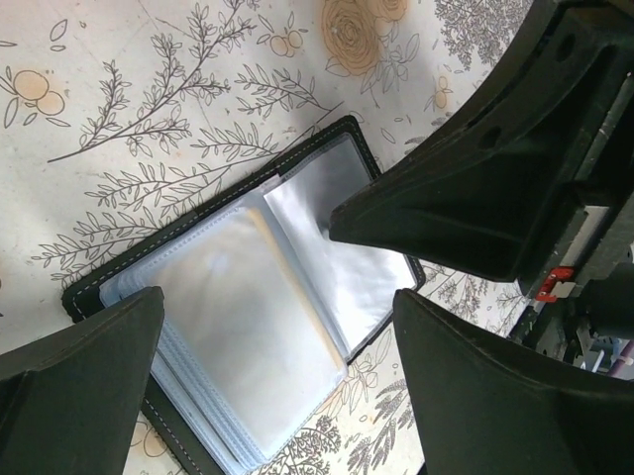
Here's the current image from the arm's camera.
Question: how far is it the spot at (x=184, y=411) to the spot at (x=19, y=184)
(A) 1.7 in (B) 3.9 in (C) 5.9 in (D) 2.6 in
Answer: (B)

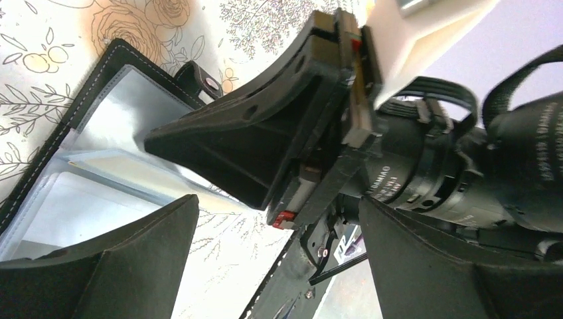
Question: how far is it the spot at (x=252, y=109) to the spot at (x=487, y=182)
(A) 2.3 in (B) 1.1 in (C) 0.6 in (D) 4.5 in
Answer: (D)

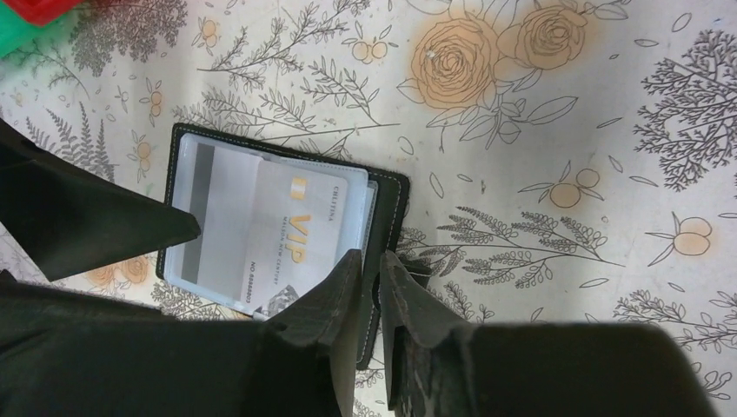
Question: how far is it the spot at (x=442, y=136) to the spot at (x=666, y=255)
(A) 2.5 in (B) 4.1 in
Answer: (B)

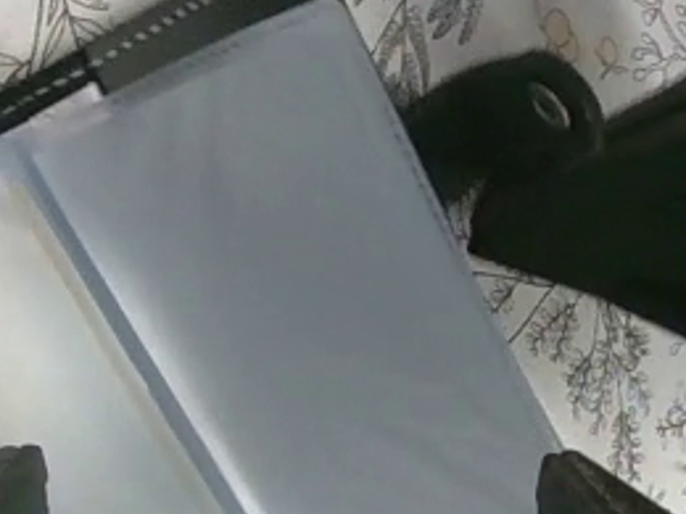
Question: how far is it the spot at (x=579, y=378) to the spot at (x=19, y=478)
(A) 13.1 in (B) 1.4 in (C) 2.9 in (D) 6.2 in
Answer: (D)

